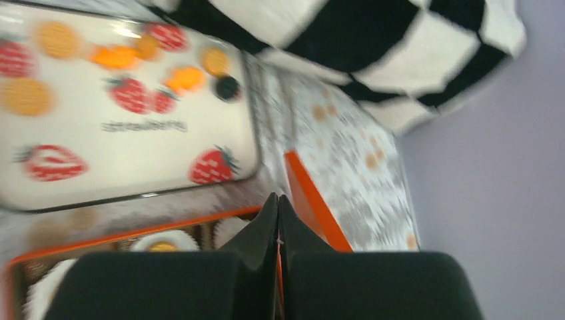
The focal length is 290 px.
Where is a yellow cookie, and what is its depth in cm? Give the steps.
Location: (28, 99)
Edges: (27, 78), (27, 115)
Size in pixels = 115 - 78 = 37 px
True size ≈ 4.8 cm
Depth = focal length · true size / size in pixels = 290 · 4.8 / 37 = 37.6 cm
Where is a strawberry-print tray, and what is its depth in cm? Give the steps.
Location: (122, 139)
Edges: (130, 20), (130, 197)
Size in pixels = 197 - 20 = 177 px
True size ≈ 26.8 cm
Depth = focal length · true size / size in pixels = 290 · 26.8 / 177 = 43.9 cm
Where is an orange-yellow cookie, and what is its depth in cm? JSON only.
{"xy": [57, 37], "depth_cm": 38.0}
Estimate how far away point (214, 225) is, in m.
0.434
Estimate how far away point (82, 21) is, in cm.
39.9
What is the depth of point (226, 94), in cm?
49.8
